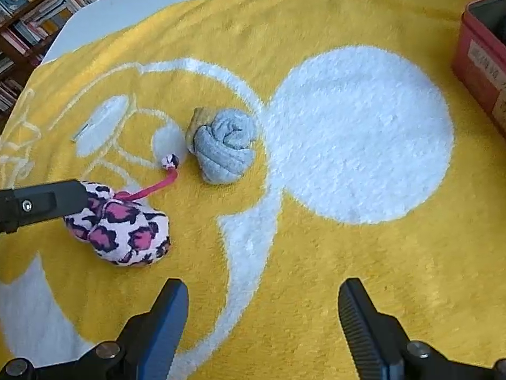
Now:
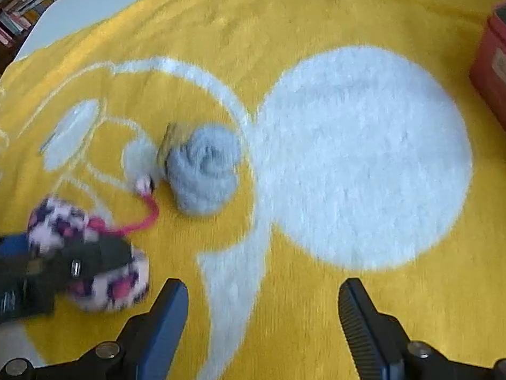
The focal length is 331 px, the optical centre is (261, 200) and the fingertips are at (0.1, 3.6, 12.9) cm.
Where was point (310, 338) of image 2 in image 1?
[315, 284]
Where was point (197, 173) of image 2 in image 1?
[220, 145]
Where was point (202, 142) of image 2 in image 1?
[225, 121]
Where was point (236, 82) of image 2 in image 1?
[251, 78]
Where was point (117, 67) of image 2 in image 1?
[145, 67]
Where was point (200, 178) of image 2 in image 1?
[222, 150]
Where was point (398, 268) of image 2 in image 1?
[390, 223]
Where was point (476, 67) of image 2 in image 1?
[456, 59]
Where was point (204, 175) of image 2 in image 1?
[226, 147]
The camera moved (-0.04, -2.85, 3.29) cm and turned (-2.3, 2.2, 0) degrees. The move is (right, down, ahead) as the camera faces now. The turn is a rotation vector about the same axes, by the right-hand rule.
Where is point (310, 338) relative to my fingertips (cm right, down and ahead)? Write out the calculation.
Match in image 1: (315, 284)
Lens distortion: too large to triangulate
Depth by eye ≈ 15.4 cm
Right of the camera ≈ 2.5 cm
Down from the camera ≈ 6.9 cm
From the fingertips = (right, down, depth) − fingertips = (2.5, 6.9, 15.4) − (0.1, 3.6, 12.9) = (2.4, 3.3, 2.5) cm
Between the fingers? no
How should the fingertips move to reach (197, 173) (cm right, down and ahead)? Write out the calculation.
Match in image 1: (220, 145)
Lens distortion: small
Without the rotation = (220, 145) rotated by (2.3, -2.2, 0) degrees = (207, 131)
Disparity in y = 131 − 173 = -42 px
Pixels from centre = 131 − 200 = -69 px
Depth = (focal length × move down − pixels from centre × move ahead) / disparity = (331 × (-2.85) − (-69) × 3.29) / (-42) = (-943.35 − (-227.01)) / (-42) = -716.34 / (-42) = 17.1 cm
Right of the camera = (x − centre x) × depth / focal length = (197 − 261) × 17.1 / 331 = -3.3 cm
Down from the camera = (y − centre y) × depth / focal length = (173 − 200) × 17.1 / 331 = -1.4 cm
From the fingertips = (right, down, depth) − fingertips = (-3.3, -1.4, 17.1) − (0.1, 3.6, 12.9) = (-3.4, -5.0, 4.2) cm
Between the fingers? no
